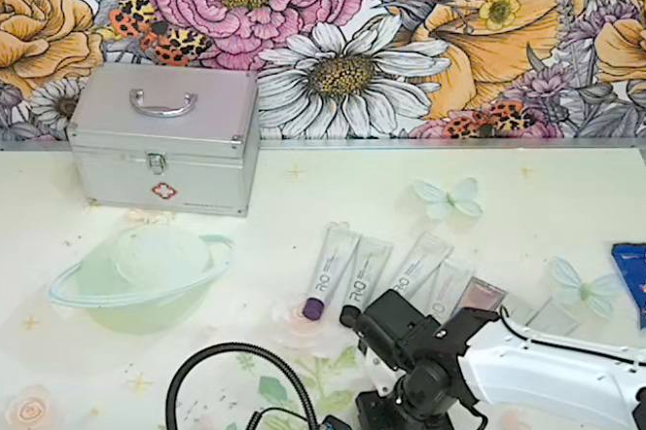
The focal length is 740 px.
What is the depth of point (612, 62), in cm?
115.8
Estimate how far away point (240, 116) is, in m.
1.060
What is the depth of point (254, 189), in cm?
117.8
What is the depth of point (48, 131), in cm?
126.5
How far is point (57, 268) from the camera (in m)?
1.091
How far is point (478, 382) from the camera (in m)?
0.643
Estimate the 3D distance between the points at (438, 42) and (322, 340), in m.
0.483
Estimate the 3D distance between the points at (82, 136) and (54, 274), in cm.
20.6
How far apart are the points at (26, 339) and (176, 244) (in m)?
0.249
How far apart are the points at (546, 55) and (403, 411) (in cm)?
64.0
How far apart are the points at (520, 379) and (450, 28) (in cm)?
64.4
